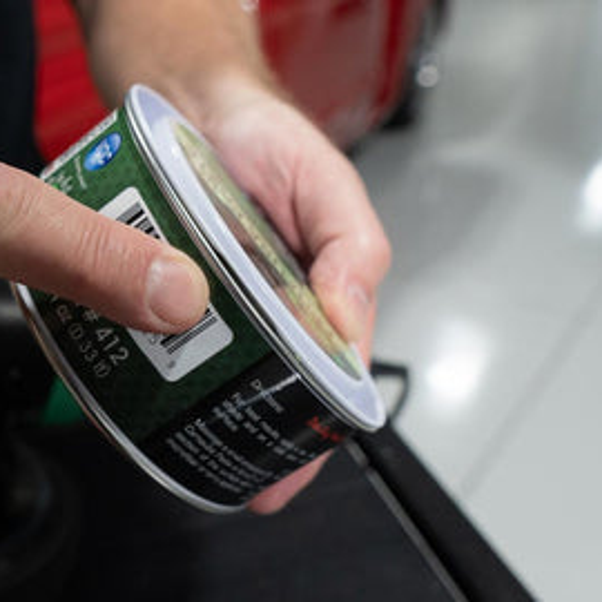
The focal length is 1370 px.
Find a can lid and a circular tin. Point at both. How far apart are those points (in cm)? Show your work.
Can lid: at (250, 259), depth ~ 34.7 cm
Circular tin: at (221, 360), depth ~ 33.6 cm
Difference in the image plane ~ 2.6 cm
Depth difference = 34.7 - 33.6 = 1.1 cm
Total distance = sqrt(difference in the image plane**2 + depth difference**2) = sqrt(2.6**2 + 1.1**2) = 2.8 cm
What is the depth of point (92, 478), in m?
0.485
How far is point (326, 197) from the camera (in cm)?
46.0
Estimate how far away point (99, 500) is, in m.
0.474
